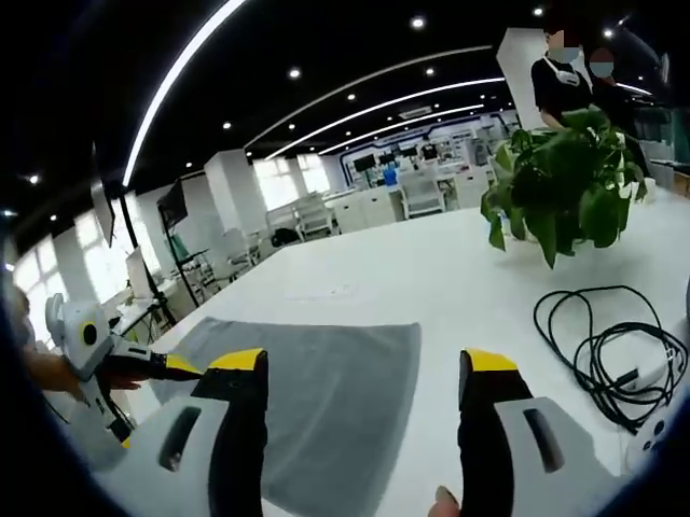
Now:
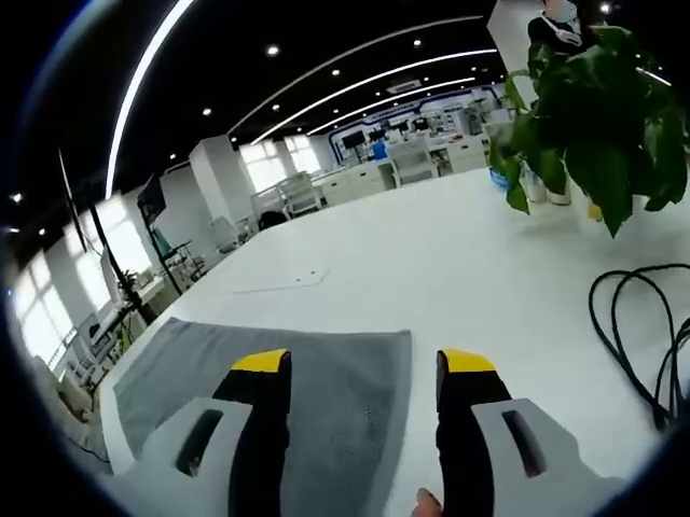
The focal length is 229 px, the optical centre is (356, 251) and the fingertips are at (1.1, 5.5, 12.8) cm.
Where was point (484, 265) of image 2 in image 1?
[469, 286]
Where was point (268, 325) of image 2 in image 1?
[311, 323]
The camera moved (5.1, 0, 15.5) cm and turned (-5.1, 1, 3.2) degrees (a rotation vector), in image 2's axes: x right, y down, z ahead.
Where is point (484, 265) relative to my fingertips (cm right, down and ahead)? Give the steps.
Same point in image 1: (469, 286)
Lens distortion: too large to triangulate
Depth by eye ≈ 27.5 cm
Right of the camera ≈ 17.4 cm
Down from the camera ≈ 2.0 cm
From the fingertips = (right, down, depth) - fingertips = (17.4, 2.0, 27.5) - (1.1, 5.5, 12.8) = (16.3, -3.5, 14.7) cm
Is that point where the fingertips would close? no
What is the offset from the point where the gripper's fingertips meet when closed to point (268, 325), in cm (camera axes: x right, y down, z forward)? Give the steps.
Same point in image 1: (311, 323)
Lens distortion: too large to triangulate
Depth by eye ≈ 33.9 cm
Right of the camera ≈ -14.3 cm
Down from the camera ≈ 12.2 cm
From the fingertips = (right, down, depth) - fingertips = (-14.3, 12.2, 33.9) - (1.1, 5.5, 12.8) = (-15.4, 6.7, 21.1) cm
Is that point where the fingertips would close? no
